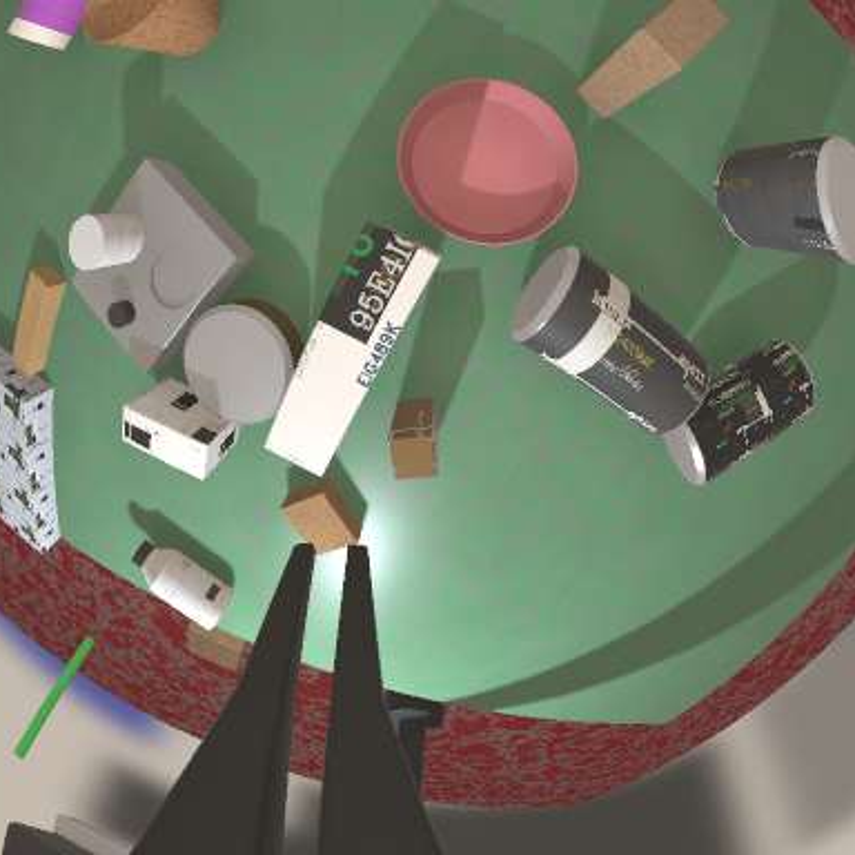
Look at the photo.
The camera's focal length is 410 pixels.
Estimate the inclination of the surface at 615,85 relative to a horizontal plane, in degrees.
90°.
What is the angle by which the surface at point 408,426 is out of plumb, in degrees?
1°.
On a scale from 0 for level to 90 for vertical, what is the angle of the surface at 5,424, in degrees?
0°.
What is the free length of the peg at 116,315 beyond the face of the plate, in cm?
1 cm.
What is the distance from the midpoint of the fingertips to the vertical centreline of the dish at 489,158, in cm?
15 cm.
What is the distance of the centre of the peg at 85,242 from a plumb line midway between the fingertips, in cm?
22 cm.
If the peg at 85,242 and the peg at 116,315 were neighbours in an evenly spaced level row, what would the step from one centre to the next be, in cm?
5 cm.
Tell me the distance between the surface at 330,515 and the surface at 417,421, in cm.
11 cm.
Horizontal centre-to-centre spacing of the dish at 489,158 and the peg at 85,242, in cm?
24 cm.
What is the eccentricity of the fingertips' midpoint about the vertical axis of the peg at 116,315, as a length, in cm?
20 cm.
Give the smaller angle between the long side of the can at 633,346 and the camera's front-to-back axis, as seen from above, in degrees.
63°.
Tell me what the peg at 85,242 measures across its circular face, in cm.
4 cm.
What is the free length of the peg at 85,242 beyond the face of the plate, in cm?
4 cm.
